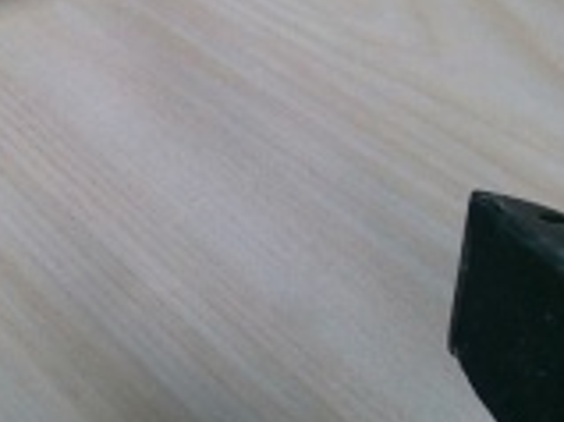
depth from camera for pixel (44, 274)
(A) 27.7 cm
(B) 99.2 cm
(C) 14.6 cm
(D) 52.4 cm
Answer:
C
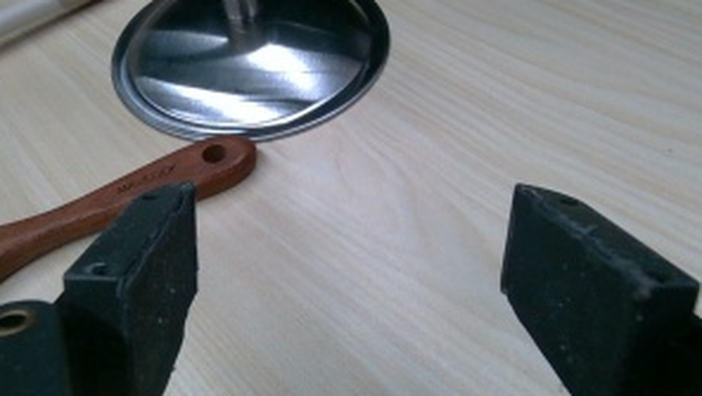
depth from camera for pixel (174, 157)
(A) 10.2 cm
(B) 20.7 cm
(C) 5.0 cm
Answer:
B
